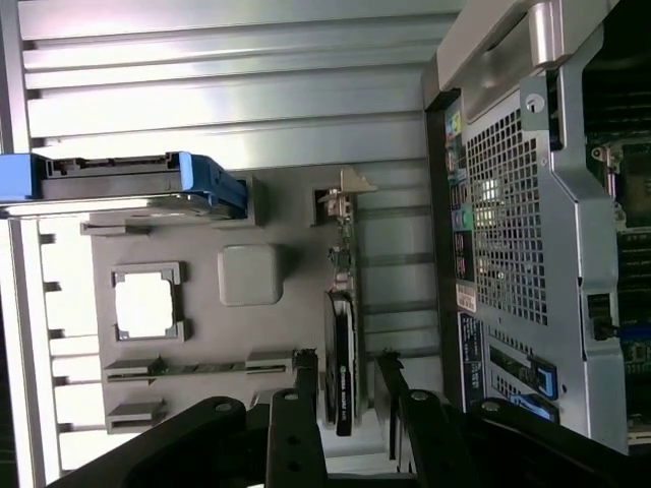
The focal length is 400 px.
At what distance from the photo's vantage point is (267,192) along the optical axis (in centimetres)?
32.6

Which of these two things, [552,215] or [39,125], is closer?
[552,215]

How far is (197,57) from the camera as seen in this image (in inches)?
12.95

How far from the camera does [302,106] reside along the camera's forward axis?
330 mm

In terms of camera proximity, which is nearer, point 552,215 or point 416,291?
point 552,215

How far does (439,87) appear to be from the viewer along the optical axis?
0.276 m

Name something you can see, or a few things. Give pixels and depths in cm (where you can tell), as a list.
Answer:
- dark card (342, 356): 25.3 cm
- bracket (344, 198)

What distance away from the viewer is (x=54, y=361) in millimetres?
334

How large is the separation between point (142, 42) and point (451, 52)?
0.814ft

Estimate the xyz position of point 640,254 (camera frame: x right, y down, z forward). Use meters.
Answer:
(0.252, 0.005, 0.316)

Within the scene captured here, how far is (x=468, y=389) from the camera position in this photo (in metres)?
0.320

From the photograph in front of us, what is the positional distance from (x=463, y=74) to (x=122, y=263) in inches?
11.37

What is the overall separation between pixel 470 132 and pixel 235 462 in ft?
0.808

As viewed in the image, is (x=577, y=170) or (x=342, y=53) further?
(x=342, y=53)

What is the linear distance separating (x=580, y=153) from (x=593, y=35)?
0.053 metres

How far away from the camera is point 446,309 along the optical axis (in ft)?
1.046

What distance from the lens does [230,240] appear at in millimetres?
324

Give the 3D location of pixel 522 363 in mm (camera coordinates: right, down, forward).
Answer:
(112, 65, 224)
